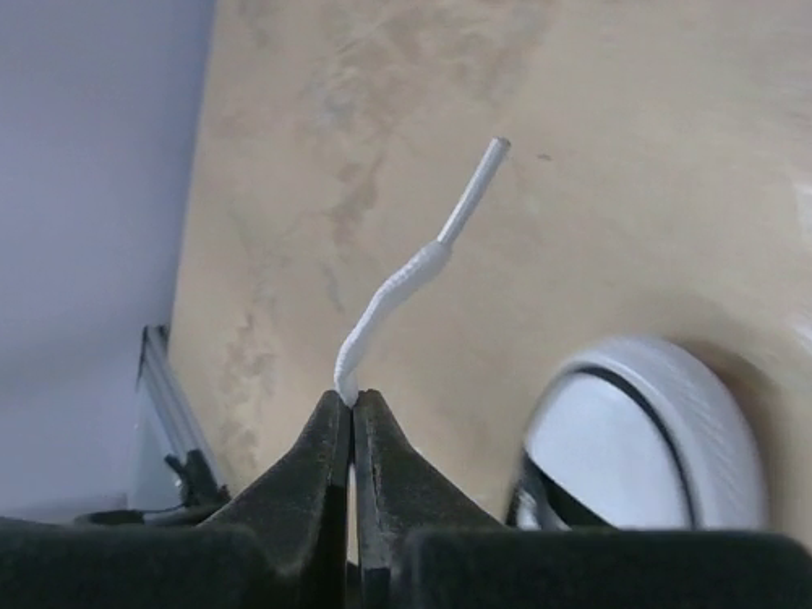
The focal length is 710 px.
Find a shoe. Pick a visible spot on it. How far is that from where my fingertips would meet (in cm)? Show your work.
Where the fingertips would meet: pixel (352, 401), depth ~ 15.0 cm
Shoe: pixel (641, 451), depth ~ 21.6 cm
Ahead = object depth - fingertip depth = 21.6 - 15.0 = 6.6 cm
Right of the fingertips ~ 8.8 cm
Down from the fingertips ~ 2.2 cm
Total distance = sqrt(ahead**2 + right**2 + down**2) = sqrt(6.6**2 + 8.8**2 + 2.2**2) = 11.2 cm
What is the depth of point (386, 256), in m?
0.397
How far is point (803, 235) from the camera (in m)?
0.208
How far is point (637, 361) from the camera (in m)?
0.221
